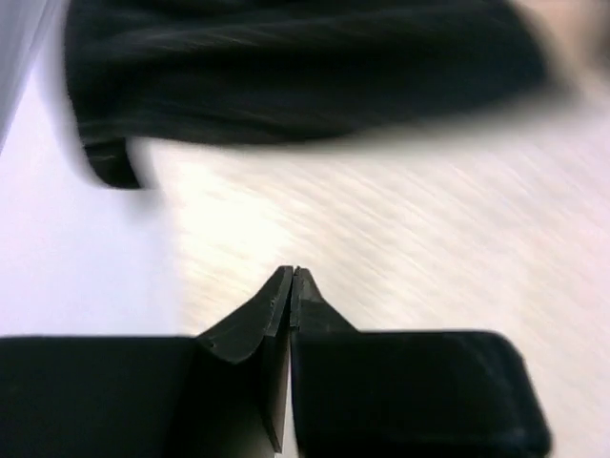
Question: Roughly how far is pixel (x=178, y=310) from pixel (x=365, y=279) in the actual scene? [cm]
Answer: ~17.4 centimeters

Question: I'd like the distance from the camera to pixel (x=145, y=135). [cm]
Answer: ~31.2 centimeters

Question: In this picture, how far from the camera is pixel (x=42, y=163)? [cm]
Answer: ~35.1 centimeters

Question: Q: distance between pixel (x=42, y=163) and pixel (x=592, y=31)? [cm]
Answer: ~46.4 centimeters

